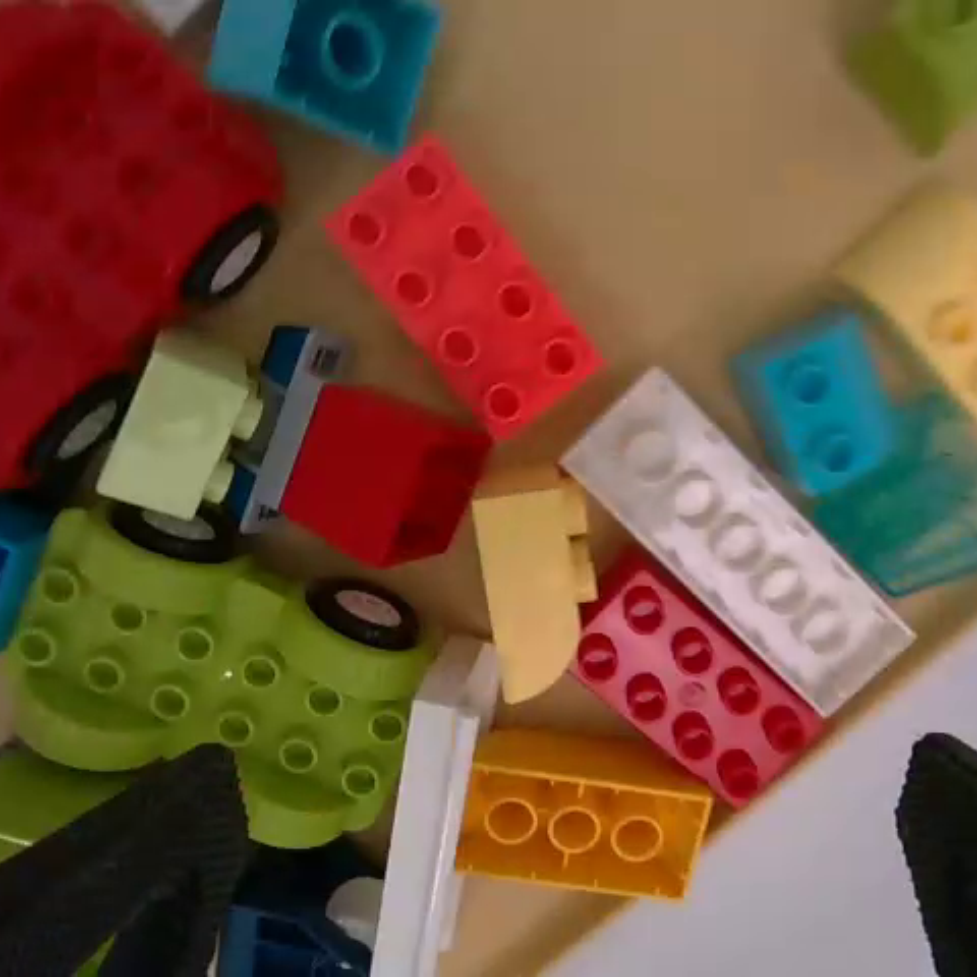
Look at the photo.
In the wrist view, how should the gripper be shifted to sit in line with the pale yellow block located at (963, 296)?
The move is 0.090 metres to the right and 0.034 metres up.
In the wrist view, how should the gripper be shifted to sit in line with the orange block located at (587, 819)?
The move is 0.004 metres to the right and 0.092 metres down.
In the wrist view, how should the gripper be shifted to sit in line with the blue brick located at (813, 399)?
The move is 0.053 metres to the right and 0.015 metres up.
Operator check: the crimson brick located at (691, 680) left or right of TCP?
Right, as far as I can tell.
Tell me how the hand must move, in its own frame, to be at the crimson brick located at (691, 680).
The fingertips will meet the crimson brick located at (691, 680) after a gripper-frame move of 0.029 metres to the right, 0.055 metres down and 0.087 metres forward.
